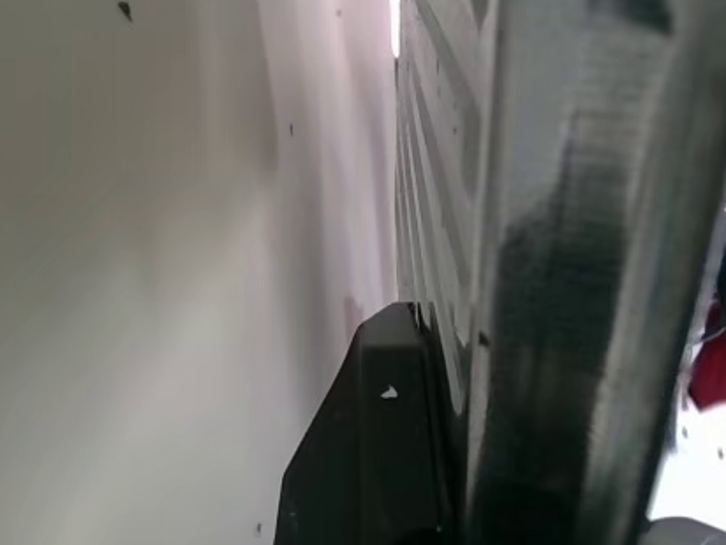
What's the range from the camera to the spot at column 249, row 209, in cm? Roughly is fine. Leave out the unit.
25
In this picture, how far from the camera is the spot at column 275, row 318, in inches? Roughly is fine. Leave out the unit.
11
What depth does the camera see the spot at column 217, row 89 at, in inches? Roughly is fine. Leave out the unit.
9
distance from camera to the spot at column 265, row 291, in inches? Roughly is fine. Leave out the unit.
11
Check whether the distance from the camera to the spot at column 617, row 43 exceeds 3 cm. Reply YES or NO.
YES
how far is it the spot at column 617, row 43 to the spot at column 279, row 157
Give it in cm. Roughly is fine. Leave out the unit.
25
